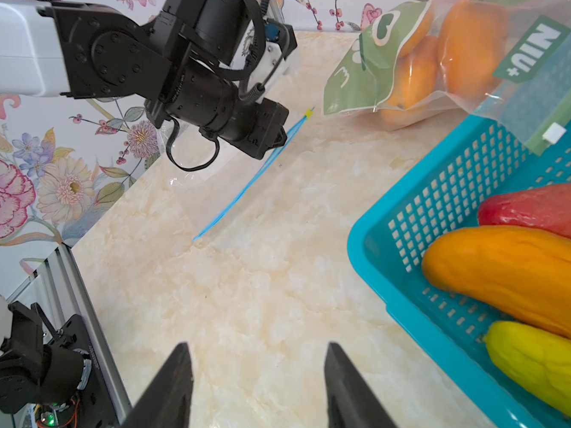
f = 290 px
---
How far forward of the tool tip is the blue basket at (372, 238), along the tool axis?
About 148 mm.
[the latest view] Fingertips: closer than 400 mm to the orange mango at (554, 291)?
Yes.
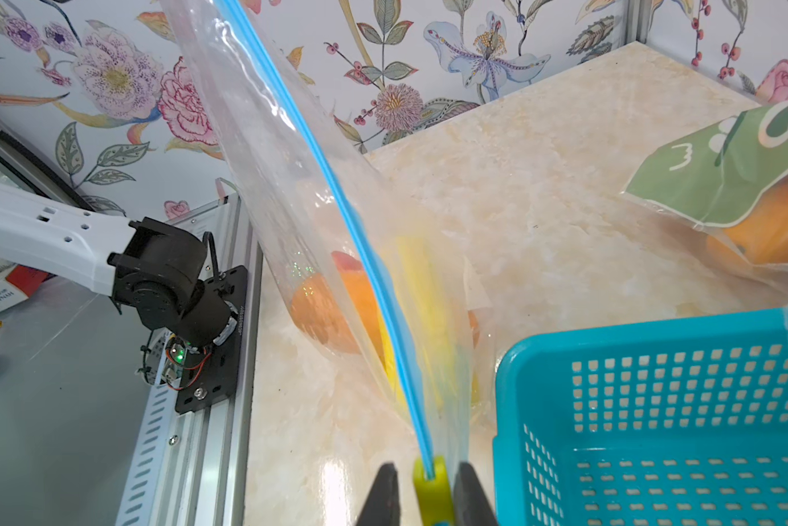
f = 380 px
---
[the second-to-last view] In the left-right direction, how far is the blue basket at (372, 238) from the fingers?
Right: 94 mm.
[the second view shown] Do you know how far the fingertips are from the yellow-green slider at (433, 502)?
About 11 mm.
